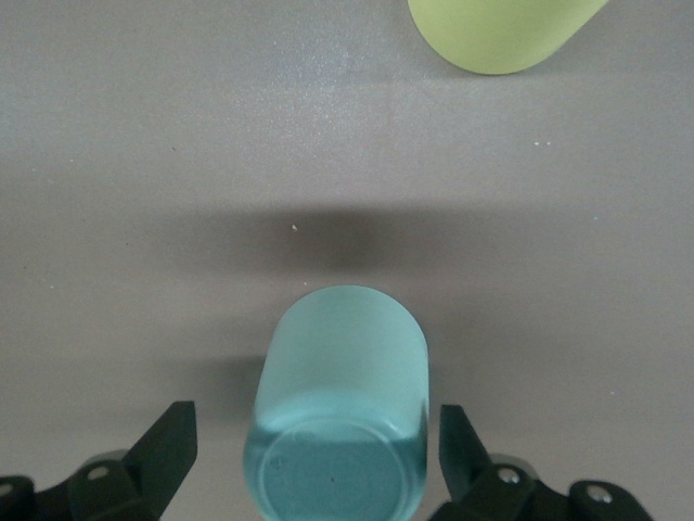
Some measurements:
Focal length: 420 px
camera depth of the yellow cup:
14.3 cm.
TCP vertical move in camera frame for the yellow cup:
Up.
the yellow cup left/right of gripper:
Right.
